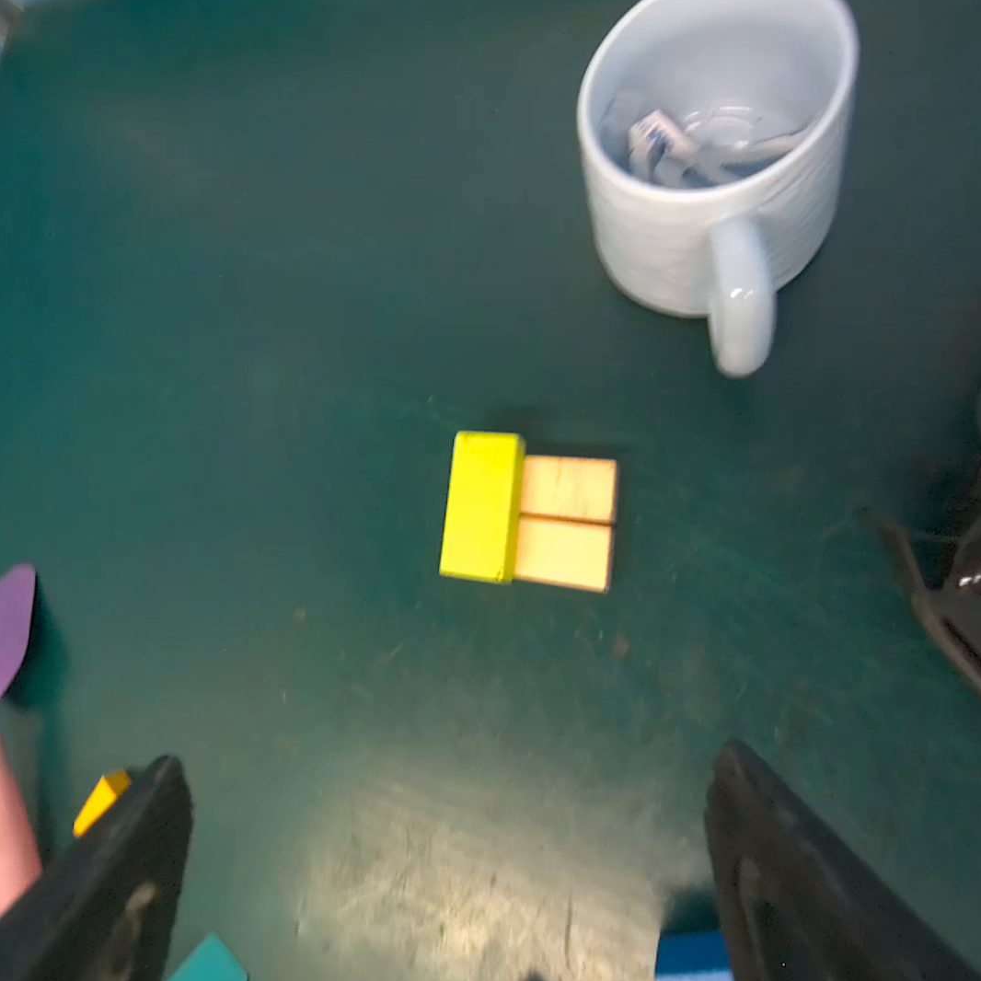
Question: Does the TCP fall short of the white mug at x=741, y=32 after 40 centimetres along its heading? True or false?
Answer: false

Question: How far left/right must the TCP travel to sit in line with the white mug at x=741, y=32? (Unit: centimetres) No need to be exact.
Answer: 13 centimetres right

